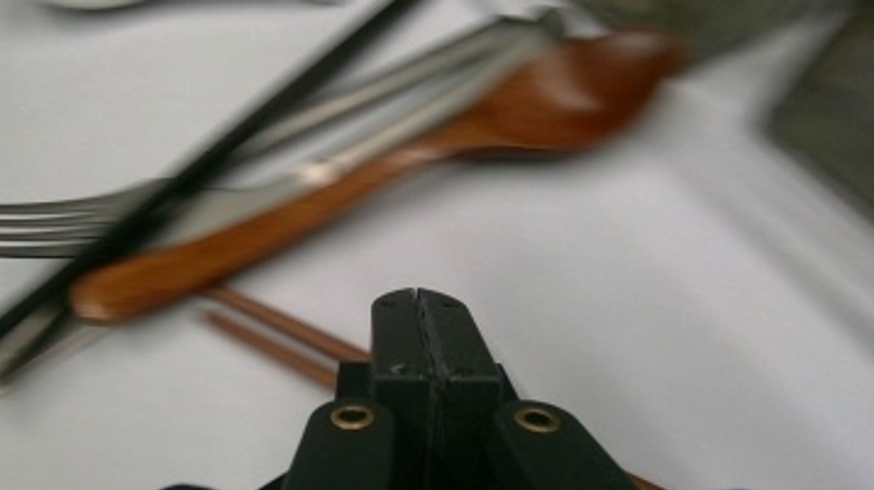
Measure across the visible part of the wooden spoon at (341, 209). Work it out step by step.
Real span ~ 17.7 cm
Endpoints: (106, 324), (679, 45)
Span in pixels = sqrt((679 - 106)**2 + (324 - 45)**2) = 637 px
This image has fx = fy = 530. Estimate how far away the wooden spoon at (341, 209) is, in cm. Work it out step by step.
Depth = focal length * real span / span in pixels = 530 * 17.7 / 637 = 14.7 cm
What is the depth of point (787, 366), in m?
0.122
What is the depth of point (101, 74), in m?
0.193
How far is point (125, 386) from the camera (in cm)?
13.0
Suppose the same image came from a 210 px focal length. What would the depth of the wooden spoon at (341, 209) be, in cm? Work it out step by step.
Depth = focal length * real span / span in pixels = 210 * 17.7 / 637 = 5.8 cm
